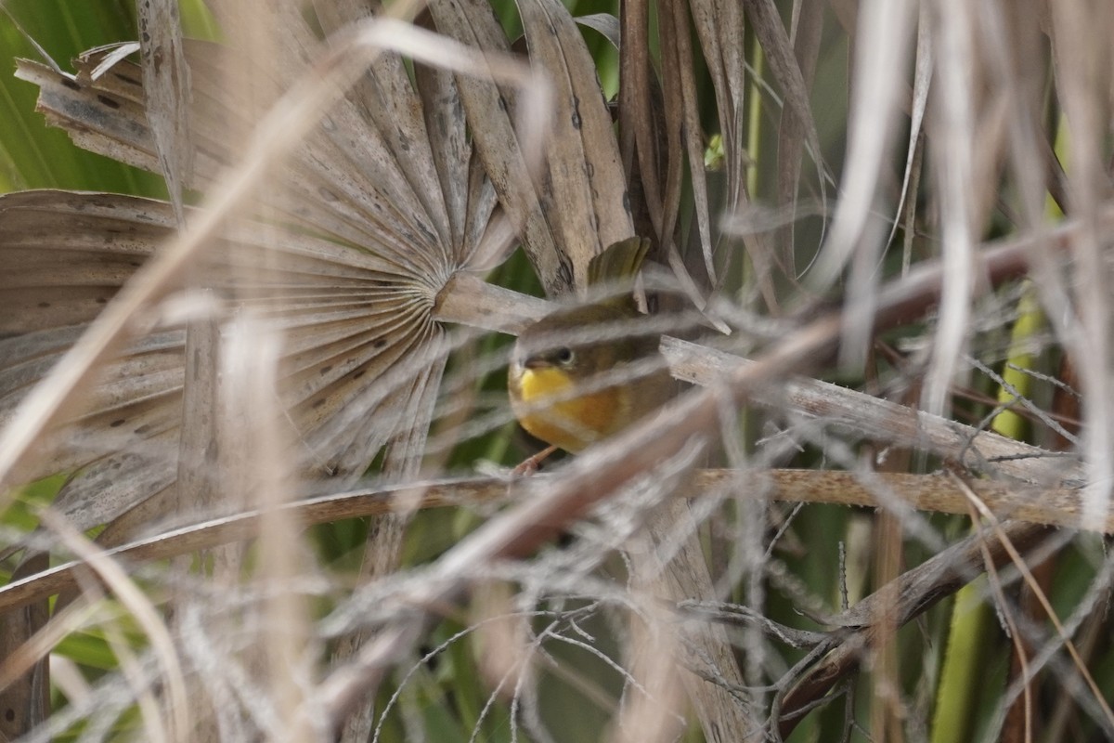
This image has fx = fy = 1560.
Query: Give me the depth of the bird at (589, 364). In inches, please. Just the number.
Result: 21.8
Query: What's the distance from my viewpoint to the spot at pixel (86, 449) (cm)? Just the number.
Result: 43.6
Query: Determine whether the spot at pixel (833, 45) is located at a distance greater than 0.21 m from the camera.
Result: Yes.
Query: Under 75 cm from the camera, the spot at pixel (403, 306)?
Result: Yes.
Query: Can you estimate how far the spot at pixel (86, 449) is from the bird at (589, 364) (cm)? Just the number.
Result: 18.7
